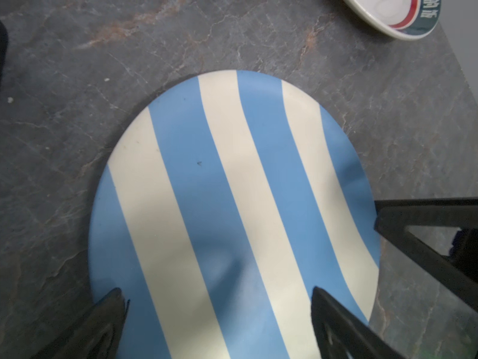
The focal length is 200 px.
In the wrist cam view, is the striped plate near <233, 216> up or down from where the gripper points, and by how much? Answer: Up: 1.1cm.
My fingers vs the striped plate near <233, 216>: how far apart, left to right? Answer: Right: 1.1cm.
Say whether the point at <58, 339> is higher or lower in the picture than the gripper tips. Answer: Lower.
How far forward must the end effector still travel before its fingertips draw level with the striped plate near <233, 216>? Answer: Approx. 4.5cm.
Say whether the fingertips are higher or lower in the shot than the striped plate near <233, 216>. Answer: Lower.
